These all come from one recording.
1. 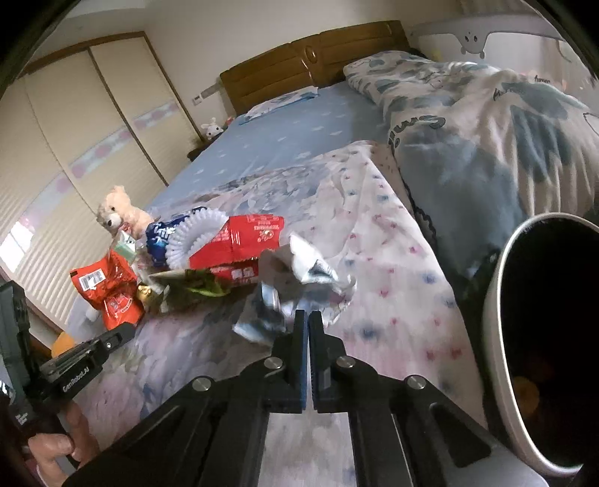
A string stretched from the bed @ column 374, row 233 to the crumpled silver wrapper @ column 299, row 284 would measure 10 centimeters.
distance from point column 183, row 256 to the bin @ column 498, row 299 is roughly 27 centimeters
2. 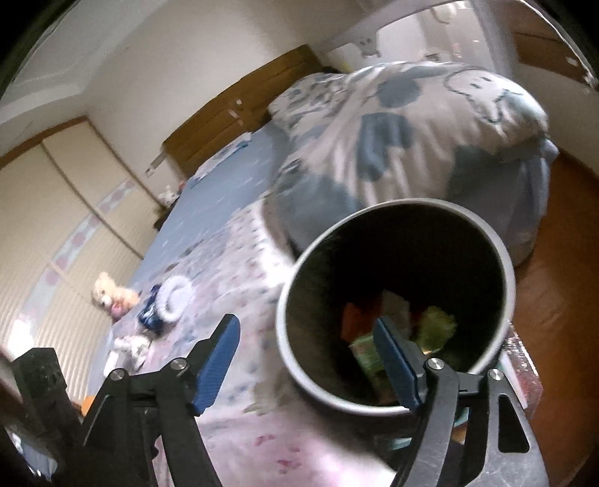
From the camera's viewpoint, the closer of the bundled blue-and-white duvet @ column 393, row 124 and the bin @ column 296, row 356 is the bin.
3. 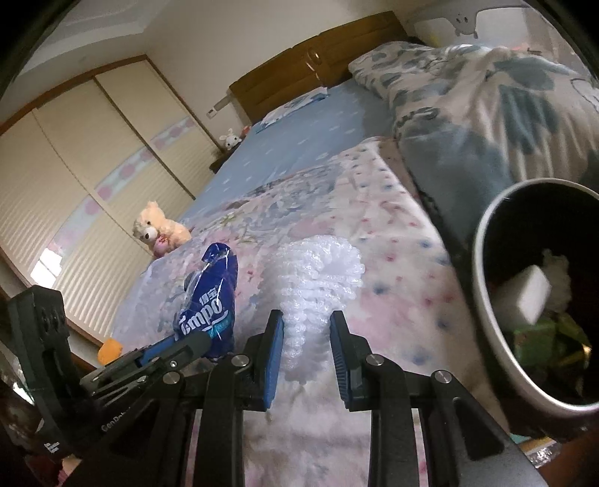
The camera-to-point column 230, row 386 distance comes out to 6 centimeters.
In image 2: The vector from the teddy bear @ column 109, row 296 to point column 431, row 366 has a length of 88 centimeters.
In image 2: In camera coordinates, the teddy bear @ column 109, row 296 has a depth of 57 centimeters.
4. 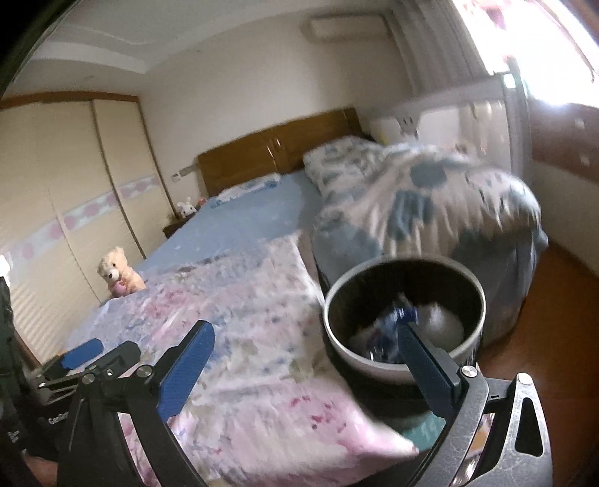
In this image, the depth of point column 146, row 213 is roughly 198 centimeters.
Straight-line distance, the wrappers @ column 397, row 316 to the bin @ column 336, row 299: 9 centimeters.
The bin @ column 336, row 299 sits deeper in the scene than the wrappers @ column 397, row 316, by 6 centimeters.
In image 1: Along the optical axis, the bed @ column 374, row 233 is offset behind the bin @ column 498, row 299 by 10 centimeters.
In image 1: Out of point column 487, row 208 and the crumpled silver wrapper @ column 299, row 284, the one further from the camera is point column 487, row 208.
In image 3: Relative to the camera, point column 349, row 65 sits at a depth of 141 centimeters.
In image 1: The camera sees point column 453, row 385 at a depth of 9 centimeters.
